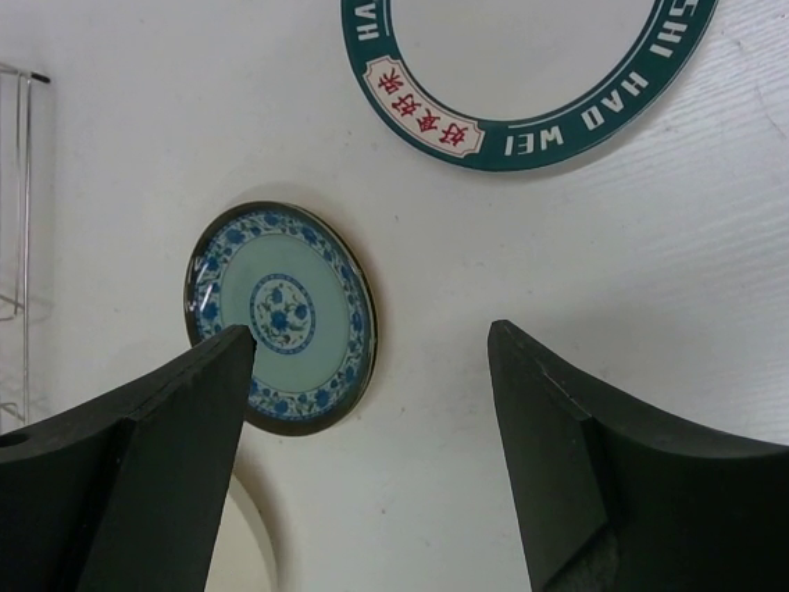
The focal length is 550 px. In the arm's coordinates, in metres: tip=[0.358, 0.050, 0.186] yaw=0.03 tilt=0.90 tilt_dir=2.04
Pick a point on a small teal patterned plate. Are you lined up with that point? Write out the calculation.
Small teal patterned plate: at (270, 268)
Where the gripper would land if lowered straight down: (523, 276)
Error right in the picture: about -0.161 m
Error up in the picture: about -0.001 m
Picture right, in the arm's axes = (cos(yaw), sin(yaw)) = (cos(0.03), sin(0.03)) = (1.000, 0.030)
Picture up, in the arm's axes = (-sin(yaw), cos(yaw)) = (-0.030, 1.000)
Move = error right * picture right + error up * picture up = -0.161 * (1.000, 0.030) + (-0.001) * (-0.030, 1.000) = (-0.161, -0.006) m
New position = tip + move = (0.358, 0.050) + (-0.161, -0.006) = (0.197, 0.044) m
Distance to move = sqrt((-0.161)^2 + (-0.006)^2) = 0.161 m
Lined up (within 0.02 m)? 0.161 >= 0.02, so no
